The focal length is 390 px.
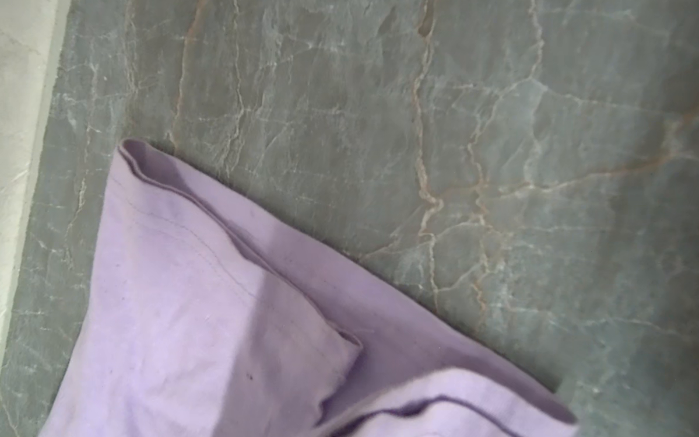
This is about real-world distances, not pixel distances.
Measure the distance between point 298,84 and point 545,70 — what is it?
0.087 meters

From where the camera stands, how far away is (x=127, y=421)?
0.196 meters

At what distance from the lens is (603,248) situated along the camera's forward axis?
5.15 inches

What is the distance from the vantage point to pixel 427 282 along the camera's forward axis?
149 millimetres

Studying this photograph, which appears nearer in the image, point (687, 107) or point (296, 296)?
point (687, 107)

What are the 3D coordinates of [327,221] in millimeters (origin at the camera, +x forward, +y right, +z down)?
(161, -10, 2)

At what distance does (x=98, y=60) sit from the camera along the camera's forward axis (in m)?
0.200

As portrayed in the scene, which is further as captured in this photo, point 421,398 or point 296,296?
point 296,296

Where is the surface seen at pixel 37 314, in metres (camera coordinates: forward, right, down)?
(0.233, -0.206, 0.059)

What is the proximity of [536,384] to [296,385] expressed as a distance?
90mm

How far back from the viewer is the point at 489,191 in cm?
14.1

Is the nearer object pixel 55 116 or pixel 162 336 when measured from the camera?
pixel 162 336

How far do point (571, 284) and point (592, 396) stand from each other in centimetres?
3.5

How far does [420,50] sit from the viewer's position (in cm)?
14.5

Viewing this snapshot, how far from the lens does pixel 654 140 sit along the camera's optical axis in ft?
0.412

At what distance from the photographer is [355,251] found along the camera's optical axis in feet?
0.518

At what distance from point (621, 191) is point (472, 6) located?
7.2 centimetres
